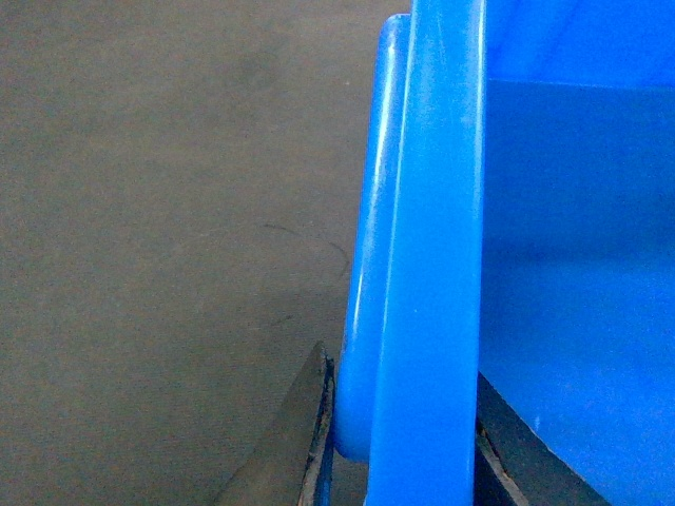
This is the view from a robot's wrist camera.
Q1. Could you tell me how far apart the spot at (x=33, y=466) and the spot at (x=244, y=238) really are?
A) 19.4 inches B) 9.2 inches
A1. B

Q2. Checking: how far is the spot at (x=275, y=246) from my camera right now?
A) 29.7 inches B) 4.4 inches C) 8.4 inches D) 15.8 inches
A2. D

Q3. which one is more distant the spot at (x=167, y=449) or the spot at (x=55, y=162)
A) the spot at (x=55, y=162) B) the spot at (x=167, y=449)
A3. A

Q4. Who's closer to the camera, the spot at (x=394, y=366) or the spot at (x=244, y=238)?
A) the spot at (x=394, y=366) B) the spot at (x=244, y=238)
A4. A

Q5. Which is further off, the spot at (x=449, y=376) or the spot at (x=33, y=466)?
A) the spot at (x=449, y=376) B) the spot at (x=33, y=466)
A5. B

